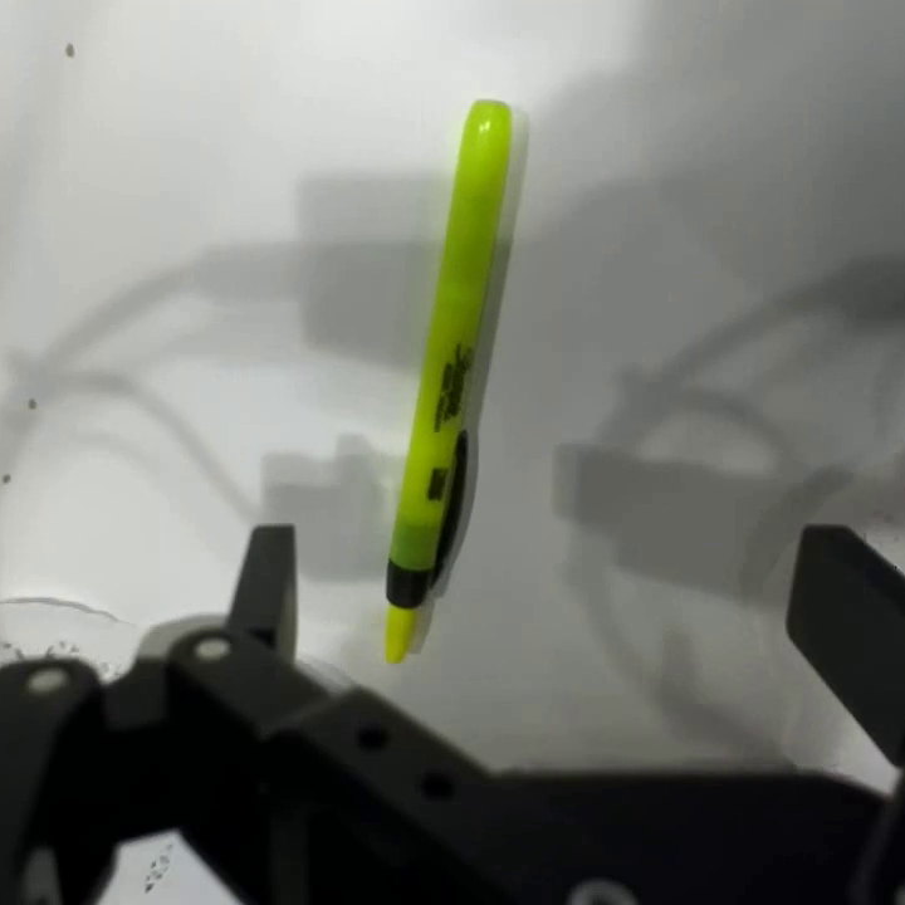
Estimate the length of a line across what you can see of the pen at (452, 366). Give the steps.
Actual size ≈ 15.1 cm
Edges: (401, 660), (498, 102)
Size in the image = √((498 − 401)² + (660 − 102)²) = 566 px
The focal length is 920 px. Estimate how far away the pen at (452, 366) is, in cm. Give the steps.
Depth = focal length × actual size / size in the image = 920 × 15.1 / 566 = 24.5 cm
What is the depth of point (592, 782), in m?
0.09
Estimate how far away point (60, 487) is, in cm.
26.1
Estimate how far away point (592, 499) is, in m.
0.25
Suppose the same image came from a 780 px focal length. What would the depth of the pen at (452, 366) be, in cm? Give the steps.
Depth = focal length × actual size / size in the image = 780 × 15.1 / 566 = 20.8 cm
